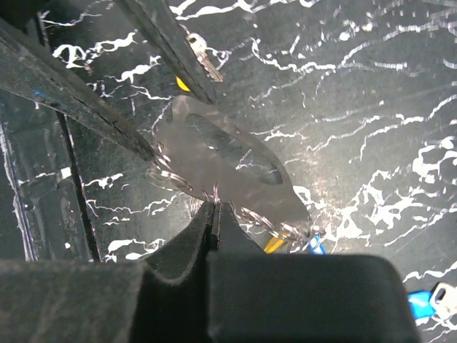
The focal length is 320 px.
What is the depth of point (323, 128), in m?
0.287
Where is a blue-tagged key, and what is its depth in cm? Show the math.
Location: (418, 298)
Edges: (418, 291), (424, 317)
Apparent span = √((424 − 418)² + (317 − 291)²) = 27 px
Actual span ≈ 2.2 cm
Depth = focal length × actual span ÷ apparent span = 320 × 2.2 ÷ 27 = 26.1 cm
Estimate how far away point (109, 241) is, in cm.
31.4
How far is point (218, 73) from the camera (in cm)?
29.9
